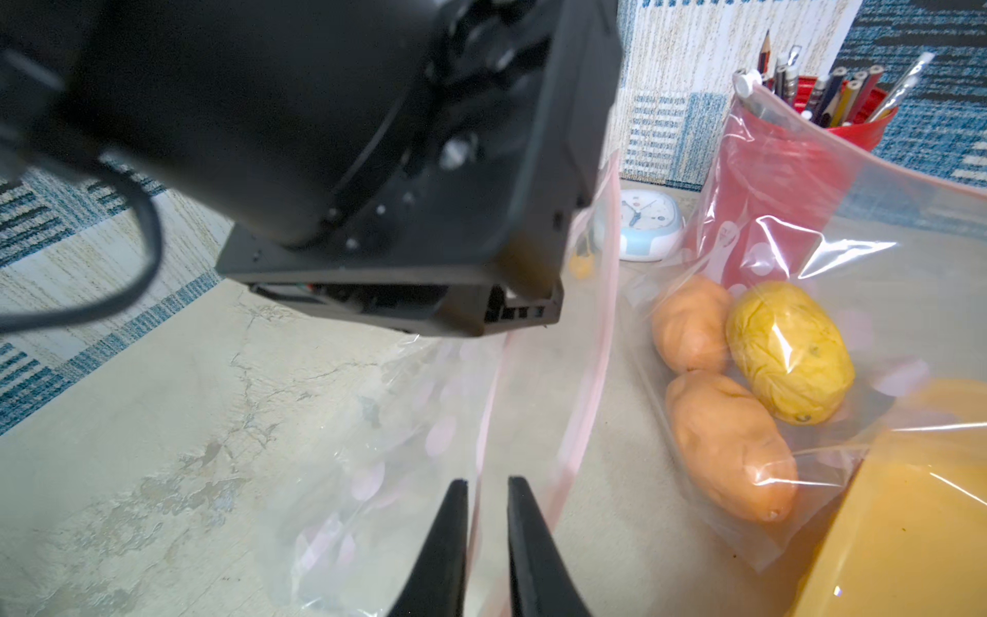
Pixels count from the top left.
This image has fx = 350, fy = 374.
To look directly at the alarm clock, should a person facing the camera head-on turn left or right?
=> left
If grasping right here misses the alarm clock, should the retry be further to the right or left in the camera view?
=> right
